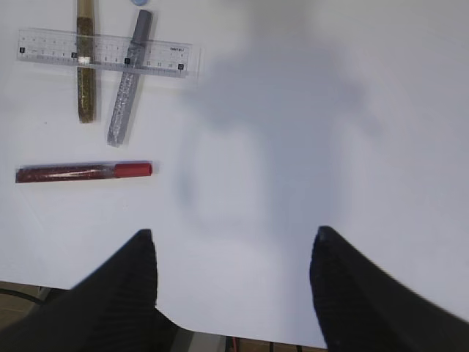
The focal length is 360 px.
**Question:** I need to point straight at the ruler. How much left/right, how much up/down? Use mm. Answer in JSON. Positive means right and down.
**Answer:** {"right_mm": -114, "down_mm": -26}

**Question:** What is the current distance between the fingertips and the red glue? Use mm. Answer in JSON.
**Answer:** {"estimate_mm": 266}

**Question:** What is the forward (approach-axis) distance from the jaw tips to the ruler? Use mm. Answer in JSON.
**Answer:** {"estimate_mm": 260}

